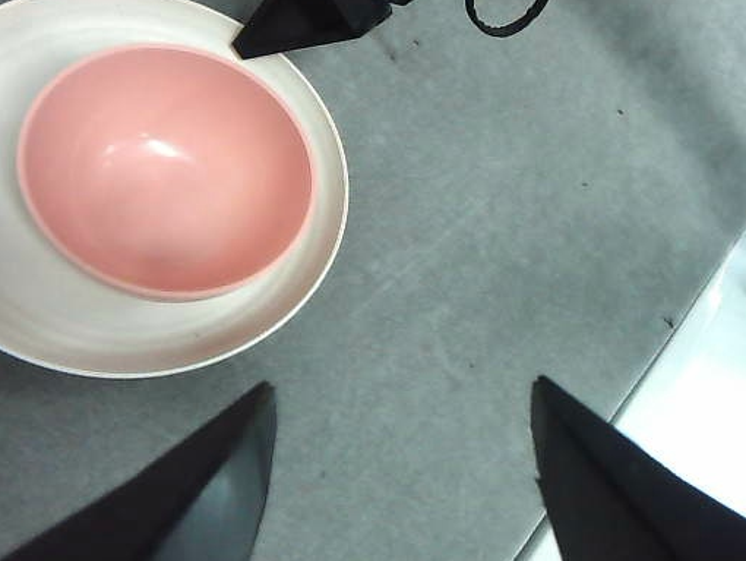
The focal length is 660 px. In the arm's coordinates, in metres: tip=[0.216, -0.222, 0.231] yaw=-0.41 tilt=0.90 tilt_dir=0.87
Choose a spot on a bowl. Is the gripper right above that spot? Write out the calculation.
Bowl: pixel (166, 176)
Where the gripper would land: (251, 519)
Gap right in the image ≈ -0.061 m
Gap up in the image ≈ 0.150 m
Image right, in the arm's axes = (cos(yaw), sin(yaw)) = (cos(-0.41), sin(-0.41)) = (0.917, -0.399)
Image up, in the arm's axes = (-sin(yaw), cos(yaw)) = (0.399, 0.917)
Move = gap right × image right + gap up × image up = -0.061 × (0.917, -0.399) + 0.150 × (0.399, 0.917) = (0.004, 0.162) m
Target = tip + move = (0.216, -0.222) + (0.004, 0.162) = (0.220, -0.060) m
Length of the move = √(0.004² + 0.162²) = 0.162 m
Lined up (within 0.02 m)? 0.162 ≥ 0.02, so no
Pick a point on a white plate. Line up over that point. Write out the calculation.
White plate: pixel (0, 279)
Where the gripper would land: (251, 519)
Gap right in the image ≈ -0.113 m
Gap up in the image ≈ 0.082 m
Image right, in the arm's axes = (cos(yaw), sin(yaw)) = (cos(-0.41), sin(-0.41)) = (0.917, -0.399)
Image up, in the arm's axes = (-sin(yaw), cos(yaw)) = (0.399, 0.917)
Move = gap right × image right + gap up × image up = -0.113 × (0.917, -0.399) + 0.082 × (0.399, 0.917) = (-0.071, 0.120) m
Target = tip + move = (0.216, -0.222) + (-0.071, 0.120) = (0.145, -0.102) m
Length of the move = √((-0.071)² + 0.120²) = 0.139 m
Lined up before moving (within 0.02 m)? 0.139 ≥ 0.02, so no
